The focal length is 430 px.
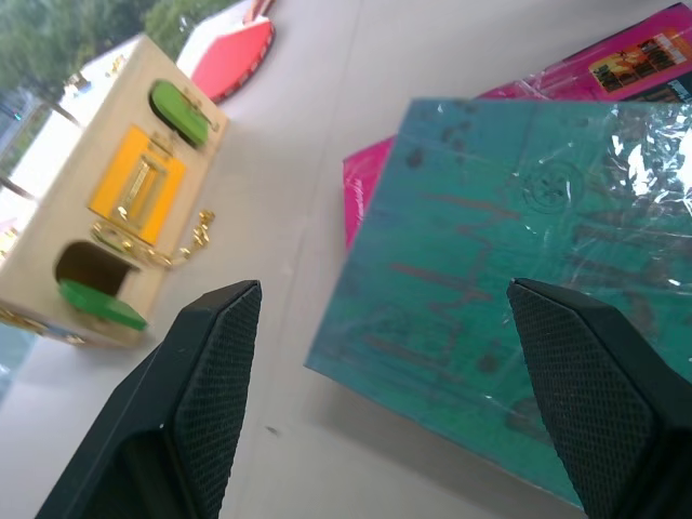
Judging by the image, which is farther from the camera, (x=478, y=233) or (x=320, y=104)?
(x=320, y=104)

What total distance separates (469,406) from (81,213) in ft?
1.071

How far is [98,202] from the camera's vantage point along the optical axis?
34.8cm

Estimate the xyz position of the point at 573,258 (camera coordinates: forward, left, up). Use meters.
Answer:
(0.166, -0.089, 0.001)

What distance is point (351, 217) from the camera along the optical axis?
0.267 metres

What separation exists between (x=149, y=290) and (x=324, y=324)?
0.782ft

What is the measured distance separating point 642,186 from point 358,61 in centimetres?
31.9

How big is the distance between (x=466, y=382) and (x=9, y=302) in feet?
1.031

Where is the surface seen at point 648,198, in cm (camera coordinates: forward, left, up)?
(16.3, -11.7, 2.4)

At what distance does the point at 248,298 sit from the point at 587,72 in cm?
22.8

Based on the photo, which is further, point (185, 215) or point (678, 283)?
point (185, 215)

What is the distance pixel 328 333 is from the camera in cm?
21.1

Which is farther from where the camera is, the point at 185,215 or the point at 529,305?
the point at 185,215

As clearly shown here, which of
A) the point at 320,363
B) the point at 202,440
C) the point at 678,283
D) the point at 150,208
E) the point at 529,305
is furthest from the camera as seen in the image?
the point at 150,208

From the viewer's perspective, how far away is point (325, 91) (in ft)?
1.372

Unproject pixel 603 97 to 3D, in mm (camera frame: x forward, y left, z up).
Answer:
(212, -130, 83)

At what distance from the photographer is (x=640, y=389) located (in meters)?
0.060

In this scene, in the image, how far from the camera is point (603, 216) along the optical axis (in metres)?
0.168

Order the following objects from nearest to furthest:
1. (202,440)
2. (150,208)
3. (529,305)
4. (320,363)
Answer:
(202,440), (529,305), (320,363), (150,208)

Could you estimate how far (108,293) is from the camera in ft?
1.162

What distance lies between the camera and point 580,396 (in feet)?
0.240

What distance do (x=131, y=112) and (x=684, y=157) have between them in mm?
404

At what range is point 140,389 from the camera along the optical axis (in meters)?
0.062
